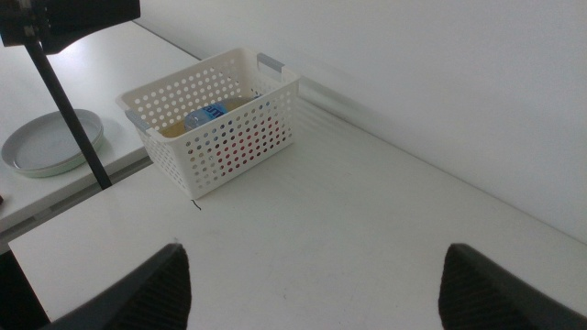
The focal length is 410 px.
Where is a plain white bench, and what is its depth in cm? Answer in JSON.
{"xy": [348, 228], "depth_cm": 64.4}
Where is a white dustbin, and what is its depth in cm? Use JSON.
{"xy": [233, 137], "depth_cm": 67.1}
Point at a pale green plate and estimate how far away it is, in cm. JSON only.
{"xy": [50, 142], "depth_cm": 79.1}
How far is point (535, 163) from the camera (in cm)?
60.3
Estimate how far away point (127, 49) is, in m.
1.122
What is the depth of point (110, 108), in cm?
91.0
